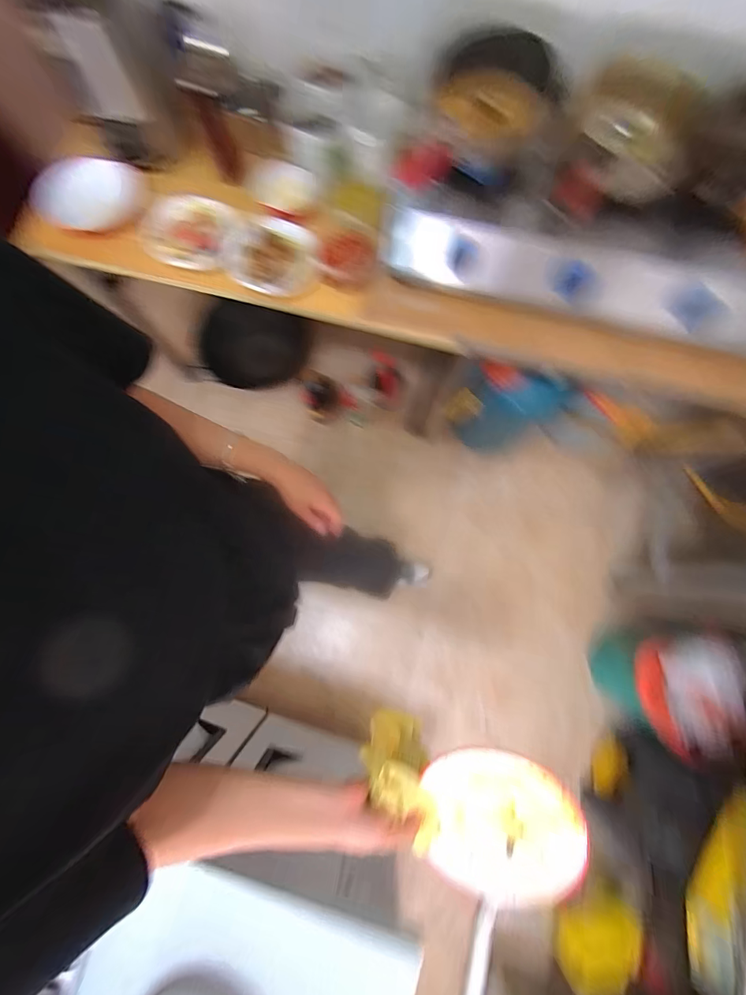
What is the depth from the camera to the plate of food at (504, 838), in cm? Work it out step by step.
Edge pixels: (424, 855), (589, 855)
Real size parallel to the image plane ~ 19.2 cm
Size in pixels = 589 - 424 = 165 px
Focal length ~ 380 px
Distance from the camera = focal length * real size / size in pixels = 380 * 19.2 / 165 = 44.2 cm
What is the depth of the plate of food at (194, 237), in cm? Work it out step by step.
Edge pixels: (142, 224), (232, 224)
Real size parallel to the image plane ~ 19.2 cm
Size in pixels = 232 - 142 = 90 px
Distance from the camera = focal length * real size / size in pixels = 380 * 19.2 / 90 = 81.1 cm
